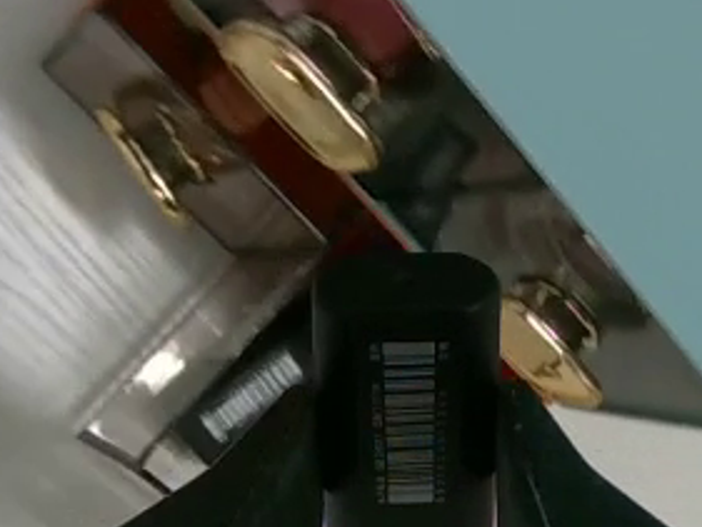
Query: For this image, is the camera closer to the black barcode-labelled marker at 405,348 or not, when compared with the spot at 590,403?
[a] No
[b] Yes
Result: b
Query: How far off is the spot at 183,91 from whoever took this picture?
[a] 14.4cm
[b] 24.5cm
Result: b
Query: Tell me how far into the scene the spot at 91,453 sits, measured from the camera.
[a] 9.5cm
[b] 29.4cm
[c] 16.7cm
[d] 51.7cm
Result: b
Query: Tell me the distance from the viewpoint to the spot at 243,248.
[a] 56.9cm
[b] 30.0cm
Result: b
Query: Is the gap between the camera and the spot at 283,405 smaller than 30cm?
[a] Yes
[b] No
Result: a
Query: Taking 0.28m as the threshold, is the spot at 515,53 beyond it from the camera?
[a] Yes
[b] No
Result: b
